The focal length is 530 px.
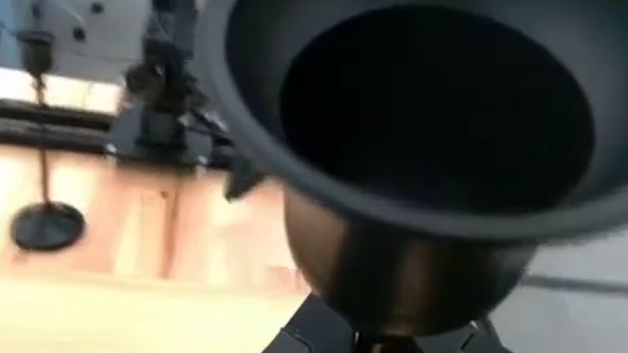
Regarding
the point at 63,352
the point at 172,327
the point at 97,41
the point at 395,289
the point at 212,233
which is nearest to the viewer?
the point at 395,289

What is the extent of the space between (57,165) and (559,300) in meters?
1.709

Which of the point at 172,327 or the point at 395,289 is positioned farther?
the point at 172,327

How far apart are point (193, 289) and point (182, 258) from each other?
0.228 meters

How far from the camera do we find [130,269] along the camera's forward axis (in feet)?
1.685

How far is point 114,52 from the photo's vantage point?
2.637 meters

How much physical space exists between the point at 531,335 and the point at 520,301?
144 millimetres

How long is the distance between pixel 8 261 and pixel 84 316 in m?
0.253

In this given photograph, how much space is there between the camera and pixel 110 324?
0.290m

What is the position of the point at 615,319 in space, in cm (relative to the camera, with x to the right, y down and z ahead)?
(104.7, 49.7, 177.2)

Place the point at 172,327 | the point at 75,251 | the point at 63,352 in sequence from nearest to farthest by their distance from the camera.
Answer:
the point at 63,352 < the point at 172,327 < the point at 75,251

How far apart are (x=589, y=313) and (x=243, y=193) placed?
1729mm

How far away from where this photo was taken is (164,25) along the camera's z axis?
1.894 feet

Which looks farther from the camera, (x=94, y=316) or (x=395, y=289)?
(x=94, y=316)

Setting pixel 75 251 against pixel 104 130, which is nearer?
pixel 75 251

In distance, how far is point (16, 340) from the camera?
10.63 inches

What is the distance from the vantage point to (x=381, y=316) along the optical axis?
0.213 ft

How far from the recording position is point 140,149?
0.640 metres

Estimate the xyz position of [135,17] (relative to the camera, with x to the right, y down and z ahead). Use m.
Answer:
(-1.015, -0.902, 3.022)

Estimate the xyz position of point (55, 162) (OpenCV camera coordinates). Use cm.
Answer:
(-30.4, -1.6, 61.8)

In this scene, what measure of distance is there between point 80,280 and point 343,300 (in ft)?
0.938

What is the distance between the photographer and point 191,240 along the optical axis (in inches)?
22.23

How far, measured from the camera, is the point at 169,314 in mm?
304
